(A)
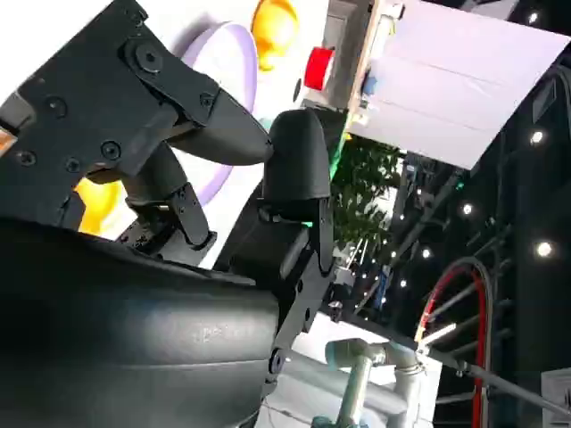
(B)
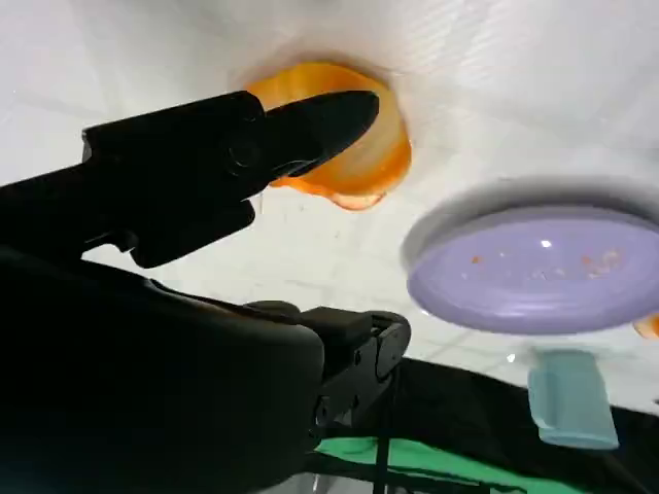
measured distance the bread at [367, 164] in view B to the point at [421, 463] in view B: 80 cm
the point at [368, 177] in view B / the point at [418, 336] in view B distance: 33 cm
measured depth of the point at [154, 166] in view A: 12 cm
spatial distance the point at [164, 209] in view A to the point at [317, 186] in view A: 6 cm
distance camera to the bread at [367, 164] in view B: 21 cm
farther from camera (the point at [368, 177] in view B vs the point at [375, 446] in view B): The point at [375, 446] in view B
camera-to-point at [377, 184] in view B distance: 21 cm
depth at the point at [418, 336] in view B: 50 cm
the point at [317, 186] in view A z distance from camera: 14 cm
